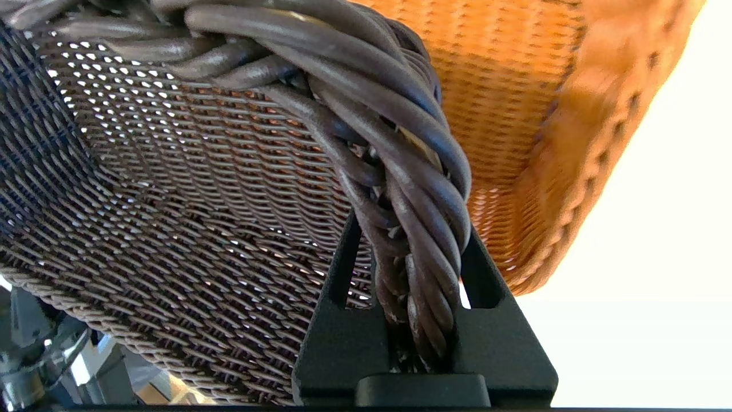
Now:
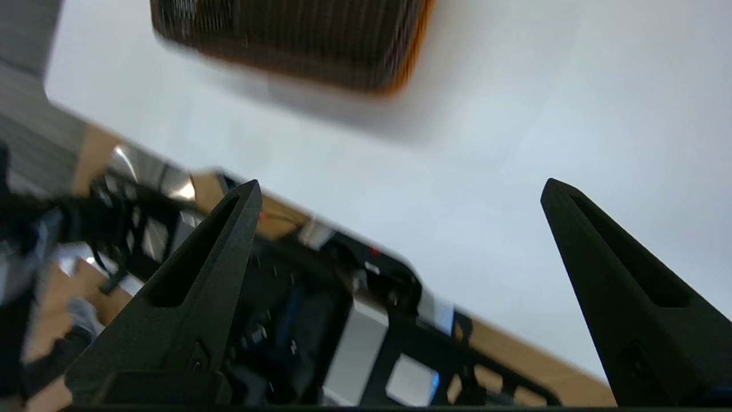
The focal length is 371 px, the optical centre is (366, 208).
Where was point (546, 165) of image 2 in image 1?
out of view
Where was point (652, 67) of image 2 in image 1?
out of view
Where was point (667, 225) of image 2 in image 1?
out of view
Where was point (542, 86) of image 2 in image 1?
out of view
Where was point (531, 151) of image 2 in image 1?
out of view
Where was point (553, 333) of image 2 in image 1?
out of view
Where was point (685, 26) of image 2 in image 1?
out of view
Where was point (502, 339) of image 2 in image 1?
out of view
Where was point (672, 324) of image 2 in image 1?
on the gripper
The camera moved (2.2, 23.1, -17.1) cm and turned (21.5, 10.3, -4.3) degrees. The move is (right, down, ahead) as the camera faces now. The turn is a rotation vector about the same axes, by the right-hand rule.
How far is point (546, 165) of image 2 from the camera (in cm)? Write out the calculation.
Match in image 1: out of view, so can't triangulate
Depth by eye ≈ 41.0 cm
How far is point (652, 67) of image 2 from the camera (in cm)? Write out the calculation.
Match in image 1: out of view, so can't triangulate
Depth by eye ≈ 37.6 cm
